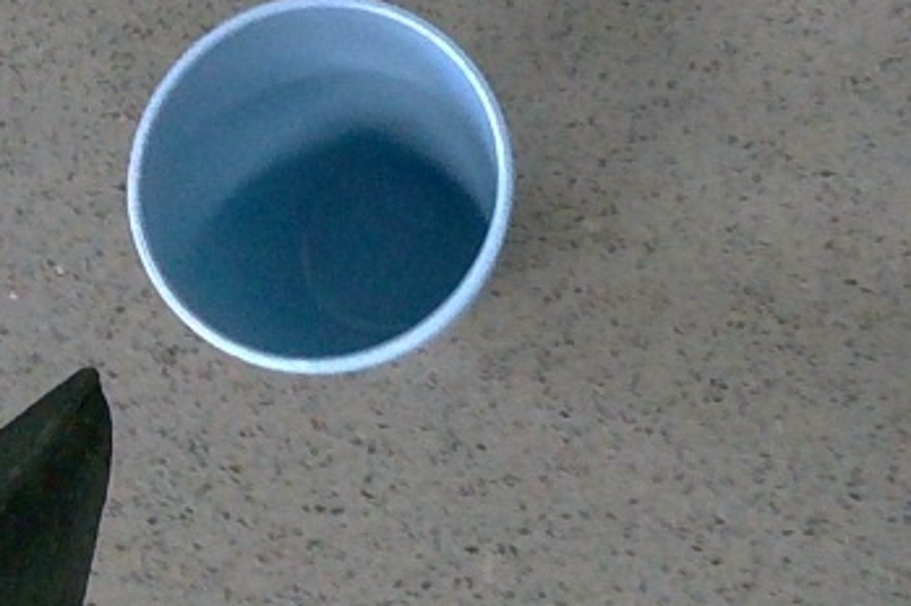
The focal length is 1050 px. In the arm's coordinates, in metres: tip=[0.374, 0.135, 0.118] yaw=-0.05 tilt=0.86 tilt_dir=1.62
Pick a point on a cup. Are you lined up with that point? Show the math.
Cup: at (343, 241)
Spot straight below the gripper: (533, 502)
Error right in the image ≈ -0.054 m
Error up in the image ≈ 0.072 m
Image right, in the arm's axes = (cos(yaw), sin(yaw)) = (cos(-0.05), sin(-0.05)) = (0.999, -0.050)
Image up, in the arm's axes = (-sin(yaw), cos(yaw)) = (0.050, 0.999)
Move = error right × image right + error up × image up = -0.054 × (0.999, -0.050) + 0.072 × (0.050, 0.999) = (-0.050, 0.075) m
Target = tip + move = (0.374, 0.135) + (-0.050, 0.075) = (0.324, 0.210) m
Length of the move = √((-0.050)² + 0.075²) = 0.090 m
Lined up (within 0.02 m)? 0.090 ≥ 0.02, so no
